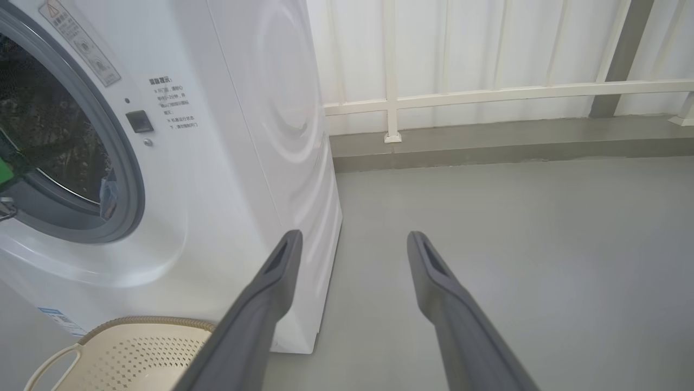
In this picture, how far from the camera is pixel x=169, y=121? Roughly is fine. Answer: 0.25 metres.
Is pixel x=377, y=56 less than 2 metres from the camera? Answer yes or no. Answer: Yes.
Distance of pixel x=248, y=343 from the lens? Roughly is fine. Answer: 0.06 metres.
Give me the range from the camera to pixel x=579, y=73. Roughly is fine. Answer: 0.99 metres.
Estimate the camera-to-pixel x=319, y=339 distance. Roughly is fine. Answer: 0.55 metres.
